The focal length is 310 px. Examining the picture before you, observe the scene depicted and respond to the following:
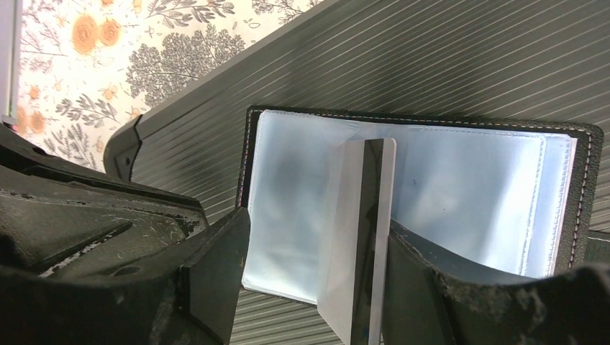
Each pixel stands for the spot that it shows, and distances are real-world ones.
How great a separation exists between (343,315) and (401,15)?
0.134 meters

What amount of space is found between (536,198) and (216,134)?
163 mm

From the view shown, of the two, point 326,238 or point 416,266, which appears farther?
point 326,238

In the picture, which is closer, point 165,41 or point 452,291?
point 452,291

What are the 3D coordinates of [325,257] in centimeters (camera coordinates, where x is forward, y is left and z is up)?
(15.3, -0.9, -4.0)

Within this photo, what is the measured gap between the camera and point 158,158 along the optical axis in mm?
204

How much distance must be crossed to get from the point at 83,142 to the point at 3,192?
31.3 cm

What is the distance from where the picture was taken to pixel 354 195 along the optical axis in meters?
0.125

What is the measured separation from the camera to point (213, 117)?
0.186 meters

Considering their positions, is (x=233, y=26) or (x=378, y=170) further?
(x=233, y=26)

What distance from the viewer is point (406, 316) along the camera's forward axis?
0.086 m

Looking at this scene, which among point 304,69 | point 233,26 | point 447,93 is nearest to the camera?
point 447,93

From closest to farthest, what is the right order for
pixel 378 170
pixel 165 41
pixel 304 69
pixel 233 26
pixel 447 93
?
pixel 378 170 → pixel 447 93 → pixel 304 69 → pixel 233 26 → pixel 165 41

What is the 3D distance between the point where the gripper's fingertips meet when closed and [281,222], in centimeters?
2.0

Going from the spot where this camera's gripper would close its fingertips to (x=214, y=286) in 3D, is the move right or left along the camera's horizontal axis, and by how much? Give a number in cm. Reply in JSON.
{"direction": "left", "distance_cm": 2.8}

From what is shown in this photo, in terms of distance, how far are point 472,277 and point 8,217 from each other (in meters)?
0.160

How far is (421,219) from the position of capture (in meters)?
0.134

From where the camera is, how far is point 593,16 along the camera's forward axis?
0.118m

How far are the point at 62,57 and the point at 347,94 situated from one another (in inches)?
15.78

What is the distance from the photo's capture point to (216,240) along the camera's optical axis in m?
0.100

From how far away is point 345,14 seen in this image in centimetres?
15.4

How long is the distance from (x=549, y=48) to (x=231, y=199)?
168 millimetres

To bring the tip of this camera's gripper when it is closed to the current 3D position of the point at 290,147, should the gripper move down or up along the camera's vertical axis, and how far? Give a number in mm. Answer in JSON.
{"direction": "up", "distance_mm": 33}

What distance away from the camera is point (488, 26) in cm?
13.1

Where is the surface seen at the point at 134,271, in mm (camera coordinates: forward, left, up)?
(75, 42, -23)

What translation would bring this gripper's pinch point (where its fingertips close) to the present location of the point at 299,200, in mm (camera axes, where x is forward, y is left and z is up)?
(9, 3, 6)

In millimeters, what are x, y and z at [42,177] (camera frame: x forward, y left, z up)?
(137, 119, 0)
